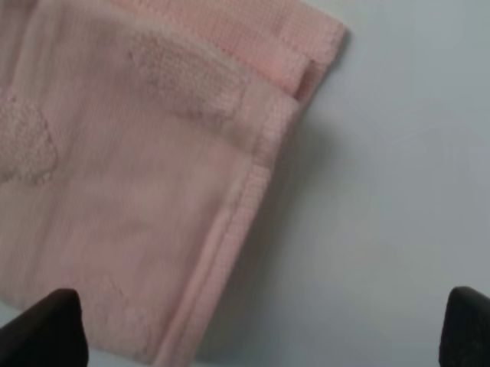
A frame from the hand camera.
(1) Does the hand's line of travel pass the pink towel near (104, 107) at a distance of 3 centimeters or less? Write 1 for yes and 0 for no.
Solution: 0
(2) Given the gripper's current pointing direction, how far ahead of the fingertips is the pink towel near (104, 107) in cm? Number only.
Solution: 5.3
